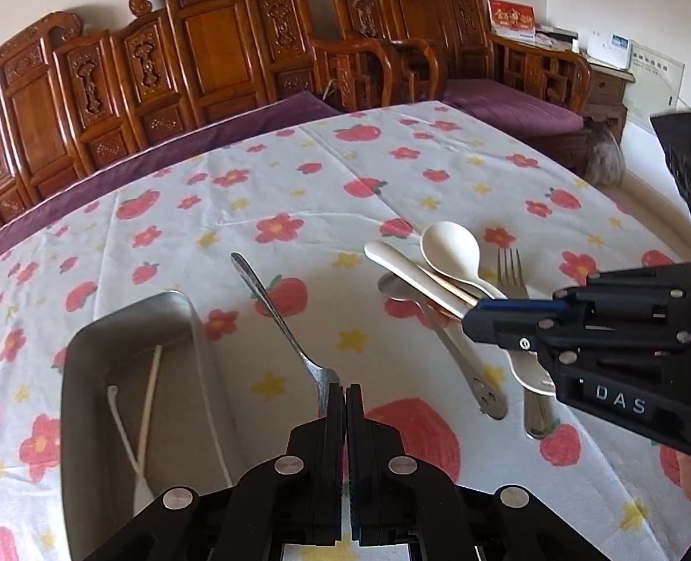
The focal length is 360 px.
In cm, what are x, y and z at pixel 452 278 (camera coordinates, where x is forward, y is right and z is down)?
(30.7, 9.4, -0.3)

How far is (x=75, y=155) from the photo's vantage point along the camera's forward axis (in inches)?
36.88

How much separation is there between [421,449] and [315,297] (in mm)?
159

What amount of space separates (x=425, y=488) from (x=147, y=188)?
0.614m

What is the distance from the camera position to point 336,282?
1.061ft

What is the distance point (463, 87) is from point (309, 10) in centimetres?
62.8

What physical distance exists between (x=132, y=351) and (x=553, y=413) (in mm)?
346

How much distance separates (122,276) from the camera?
0.362m

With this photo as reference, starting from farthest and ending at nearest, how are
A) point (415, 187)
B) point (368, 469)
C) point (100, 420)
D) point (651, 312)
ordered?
point (415, 187) > point (100, 420) > point (651, 312) > point (368, 469)

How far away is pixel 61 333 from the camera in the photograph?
307 millimetres

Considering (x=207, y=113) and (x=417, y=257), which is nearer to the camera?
(x=417, y=257)

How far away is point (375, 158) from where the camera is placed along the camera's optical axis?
1.640ft

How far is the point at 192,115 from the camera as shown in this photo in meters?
1.058

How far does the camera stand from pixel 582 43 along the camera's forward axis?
1194mm

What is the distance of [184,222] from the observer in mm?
426

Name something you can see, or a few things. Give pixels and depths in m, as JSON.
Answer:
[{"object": "metal spoon", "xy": [282, 318], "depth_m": 0.297}, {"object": "grey tray", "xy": [82, 376], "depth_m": 0.225}]

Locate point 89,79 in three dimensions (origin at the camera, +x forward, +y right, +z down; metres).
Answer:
(0.844, -0.870, -0.712)

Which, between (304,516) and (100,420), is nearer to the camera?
(304,516)
